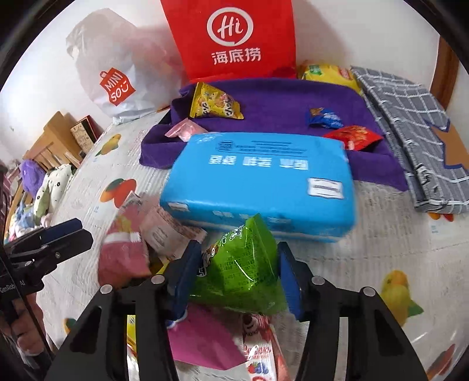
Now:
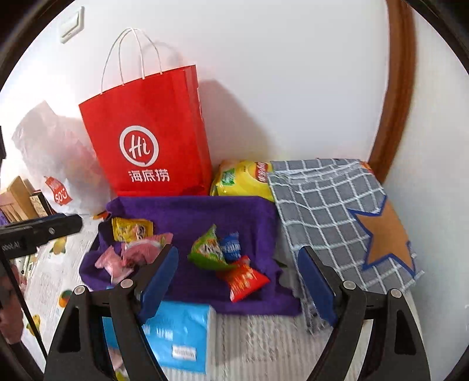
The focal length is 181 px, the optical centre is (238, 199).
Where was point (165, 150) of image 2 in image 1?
[260, 28]
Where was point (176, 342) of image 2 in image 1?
[313, 174]
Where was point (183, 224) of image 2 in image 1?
[274, 101]
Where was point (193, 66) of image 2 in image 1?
out of view
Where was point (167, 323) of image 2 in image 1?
[296, 151]
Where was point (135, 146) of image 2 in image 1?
[226, 26]
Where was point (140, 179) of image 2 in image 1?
[224, 61]
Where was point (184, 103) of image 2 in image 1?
out of view
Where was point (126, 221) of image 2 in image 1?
[213, 87]
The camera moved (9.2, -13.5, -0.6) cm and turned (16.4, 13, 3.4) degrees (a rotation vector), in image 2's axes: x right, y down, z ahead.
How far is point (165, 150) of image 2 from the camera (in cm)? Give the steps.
In image 1: (260, 28)
Lens distortion: too large to triangulate
Estimated depth ≈ 28.3 cm
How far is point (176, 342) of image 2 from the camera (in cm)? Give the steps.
In image 1: (313, 174)
Lens distortion: too large to triangulate
Estimated depth ≈ 14.0 cm
